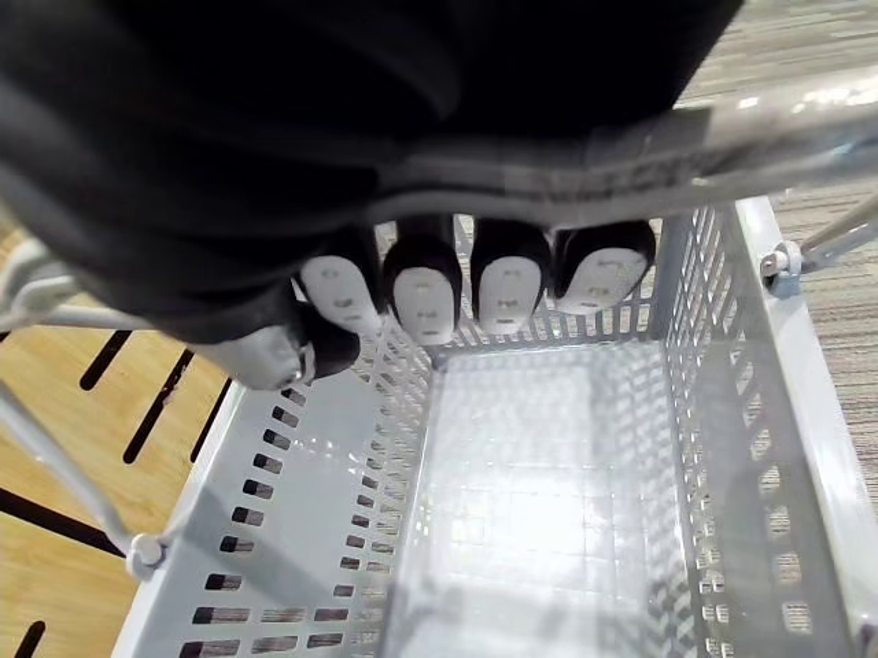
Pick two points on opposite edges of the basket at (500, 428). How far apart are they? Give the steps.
True size: about 23.9 cm
Edges: (213, 428), (845, 428)
Size in pixels = 845 - 213 = 632 px
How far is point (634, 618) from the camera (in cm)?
26.3
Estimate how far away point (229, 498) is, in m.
0.202
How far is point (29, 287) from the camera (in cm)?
8.5
